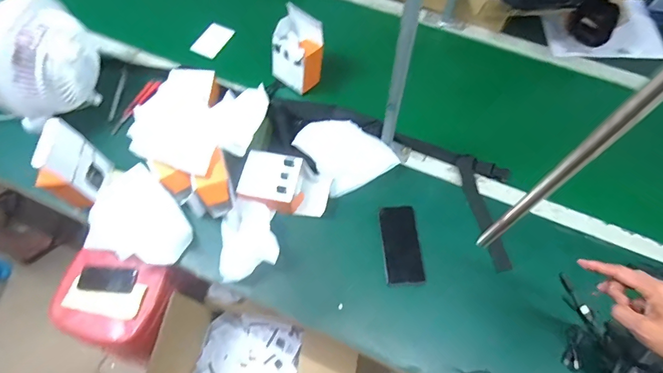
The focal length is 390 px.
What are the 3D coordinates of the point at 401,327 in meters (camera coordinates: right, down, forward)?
(0.127, 0.256, 0.712)

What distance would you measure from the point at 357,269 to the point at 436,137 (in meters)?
0.54

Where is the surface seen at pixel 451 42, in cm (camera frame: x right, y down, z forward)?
(31.8, -38.1, 104.1)

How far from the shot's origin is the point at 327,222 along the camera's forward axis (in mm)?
787

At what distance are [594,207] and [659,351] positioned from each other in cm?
86.1

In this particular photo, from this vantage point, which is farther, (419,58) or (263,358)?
(263,358)

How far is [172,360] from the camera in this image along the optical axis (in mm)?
1566

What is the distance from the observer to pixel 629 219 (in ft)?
3.72

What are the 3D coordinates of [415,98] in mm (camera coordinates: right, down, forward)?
(234, -245, 1097)

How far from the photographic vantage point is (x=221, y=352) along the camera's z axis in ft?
4.09

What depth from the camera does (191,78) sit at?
84.2 centimetres

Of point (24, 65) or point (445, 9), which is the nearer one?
point (24, 65)

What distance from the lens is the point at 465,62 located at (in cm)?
104.8

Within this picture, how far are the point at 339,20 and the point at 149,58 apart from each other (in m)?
0.53

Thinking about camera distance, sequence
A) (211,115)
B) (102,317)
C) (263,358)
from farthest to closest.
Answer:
(263,358) → (102,317) → (211,115)

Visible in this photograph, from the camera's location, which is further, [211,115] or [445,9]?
[445,9]

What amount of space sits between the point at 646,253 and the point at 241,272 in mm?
788

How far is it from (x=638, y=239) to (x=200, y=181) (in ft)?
2.84

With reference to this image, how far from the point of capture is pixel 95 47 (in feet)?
3.06

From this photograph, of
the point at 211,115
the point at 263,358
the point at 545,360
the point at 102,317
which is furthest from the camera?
the point at 263,358

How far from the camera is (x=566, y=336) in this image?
701 millimetres

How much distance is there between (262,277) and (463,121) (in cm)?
71.0

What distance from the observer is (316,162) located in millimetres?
840
